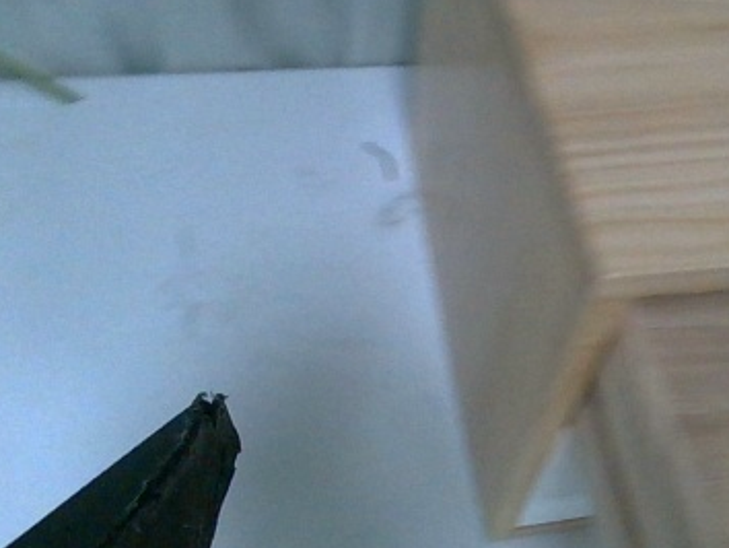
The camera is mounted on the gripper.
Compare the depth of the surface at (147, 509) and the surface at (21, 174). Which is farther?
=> The surface at (21, 174).
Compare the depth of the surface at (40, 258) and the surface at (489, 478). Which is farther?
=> The surface at (40, 258).
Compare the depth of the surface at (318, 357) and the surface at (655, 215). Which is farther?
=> The surface at (318, 357).
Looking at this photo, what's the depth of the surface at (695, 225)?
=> 8.5 inches.
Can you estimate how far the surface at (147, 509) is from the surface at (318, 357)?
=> 13.9 inches.
